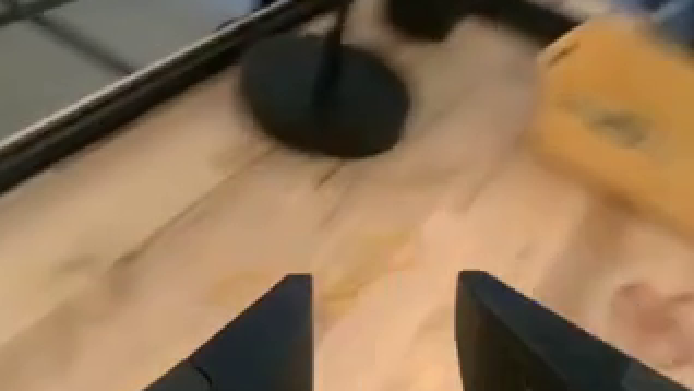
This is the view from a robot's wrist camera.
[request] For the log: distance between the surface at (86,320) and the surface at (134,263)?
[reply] Straight line: 5.1 centimetres.
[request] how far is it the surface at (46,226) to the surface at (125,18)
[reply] Approximately 198.6 centimetres.
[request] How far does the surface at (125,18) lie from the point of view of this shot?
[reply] 226.7 centimetres.
